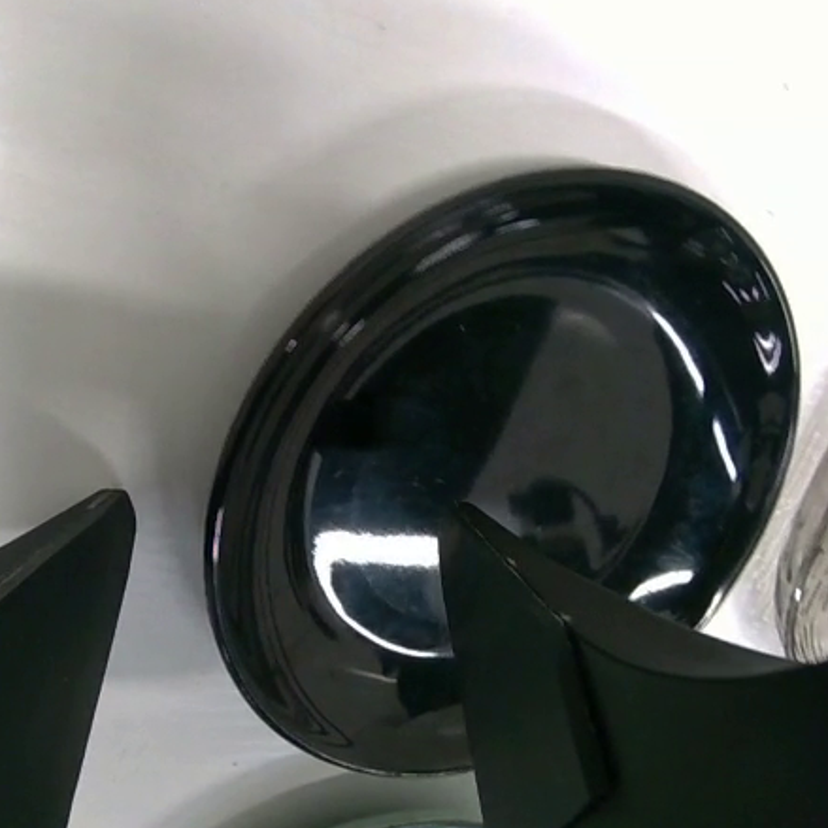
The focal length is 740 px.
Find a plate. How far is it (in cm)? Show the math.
Pixel: (561, 355)
Opposite edges: (215, 631), (780, 285)
Size in the image = √((780 − 215)² + (631 − 285)²) = 663 px
True size ≈ 14.4 cm
Depth = focal length × true size / size in the image = 740 × 14.4 / 663 = 16.1 cm
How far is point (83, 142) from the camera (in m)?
0.124
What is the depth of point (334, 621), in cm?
17.3
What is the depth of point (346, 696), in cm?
17.7
